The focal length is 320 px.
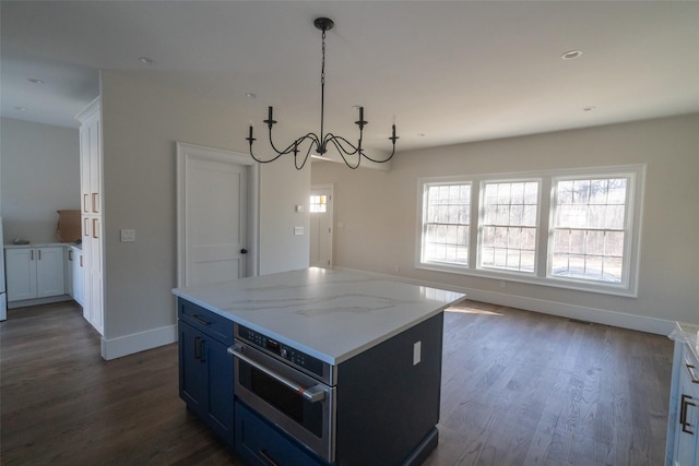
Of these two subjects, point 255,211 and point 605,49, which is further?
point 255,211

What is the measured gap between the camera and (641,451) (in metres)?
2.00

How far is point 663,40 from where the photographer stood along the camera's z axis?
223 centimetres

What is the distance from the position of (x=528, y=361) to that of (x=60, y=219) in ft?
21.7

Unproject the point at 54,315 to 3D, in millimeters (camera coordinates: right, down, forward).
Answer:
(-3895, 1094, 4180)

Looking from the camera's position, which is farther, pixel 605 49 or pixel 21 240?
pixel 21 240

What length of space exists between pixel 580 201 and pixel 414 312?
4.22m

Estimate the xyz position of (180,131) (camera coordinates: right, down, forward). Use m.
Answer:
(-1.81, -1.09, 3.41)

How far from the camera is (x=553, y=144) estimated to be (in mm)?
4660

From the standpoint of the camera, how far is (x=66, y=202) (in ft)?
16.4

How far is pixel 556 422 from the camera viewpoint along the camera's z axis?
7.46 feet

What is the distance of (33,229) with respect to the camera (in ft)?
15.5

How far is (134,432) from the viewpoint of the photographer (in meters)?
2.06

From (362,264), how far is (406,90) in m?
4.44

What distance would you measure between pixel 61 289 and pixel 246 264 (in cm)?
301

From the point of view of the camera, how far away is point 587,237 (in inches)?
177

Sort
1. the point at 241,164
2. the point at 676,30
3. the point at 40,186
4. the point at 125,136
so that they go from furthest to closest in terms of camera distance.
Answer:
the point at 40,186, the point at 241,164, the point at 125,136, the point at 676,30

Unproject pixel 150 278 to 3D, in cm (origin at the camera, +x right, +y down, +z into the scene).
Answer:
(-205, 47, 327)

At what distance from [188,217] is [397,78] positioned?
2646 mm

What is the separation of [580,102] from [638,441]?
3.14m

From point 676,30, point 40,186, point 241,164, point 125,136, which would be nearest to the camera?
point 676,30

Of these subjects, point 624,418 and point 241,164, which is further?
point 241,164

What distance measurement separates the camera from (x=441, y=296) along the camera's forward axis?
2.03 m
